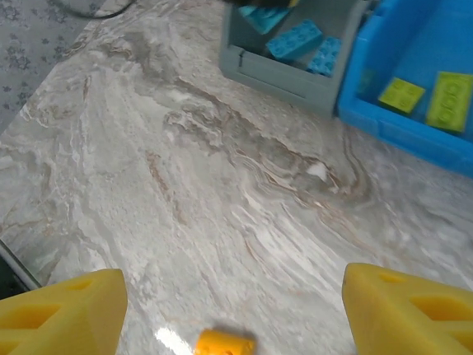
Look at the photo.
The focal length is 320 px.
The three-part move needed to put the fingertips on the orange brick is 0.7 centimetres to the left, 20.2 centimetres down and 12.0 centimetres forward.
